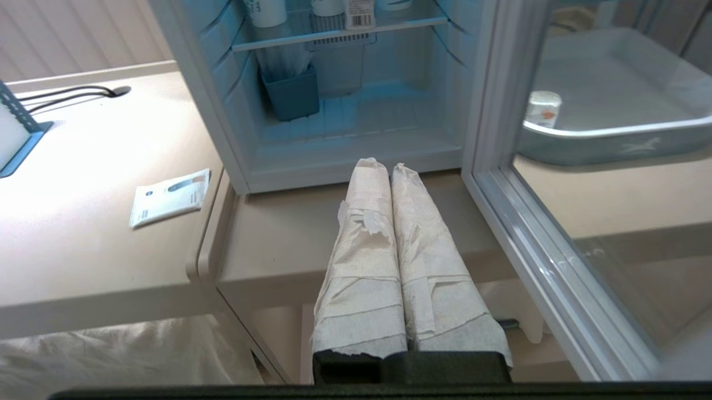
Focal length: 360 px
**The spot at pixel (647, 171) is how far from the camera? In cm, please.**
about 52.6 cm

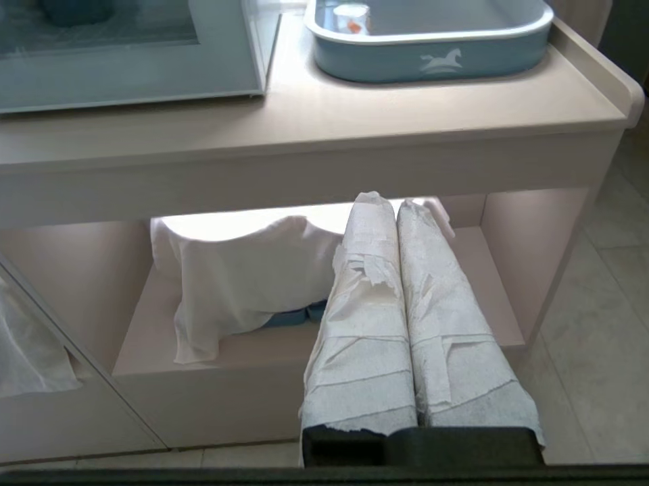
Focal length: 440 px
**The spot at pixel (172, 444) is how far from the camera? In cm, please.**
about 111.4 cm

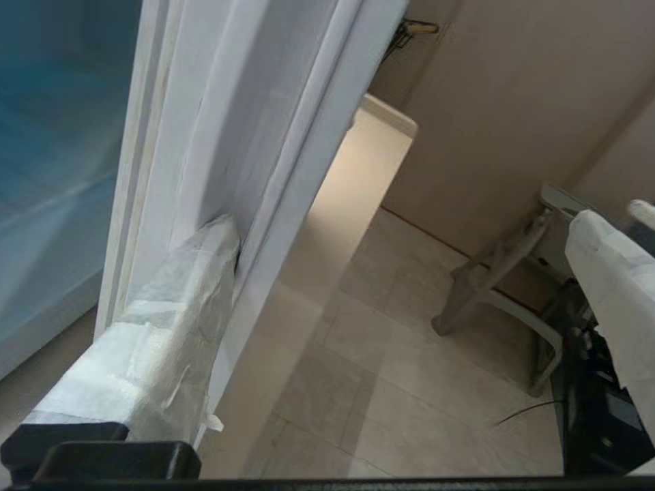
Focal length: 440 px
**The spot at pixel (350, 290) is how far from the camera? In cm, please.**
about 184.8 cm

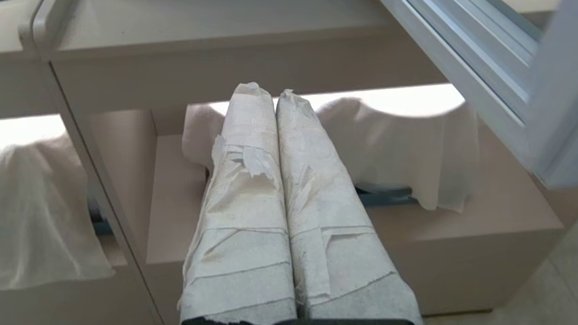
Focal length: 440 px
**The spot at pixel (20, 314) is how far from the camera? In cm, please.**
about 91.0 cm

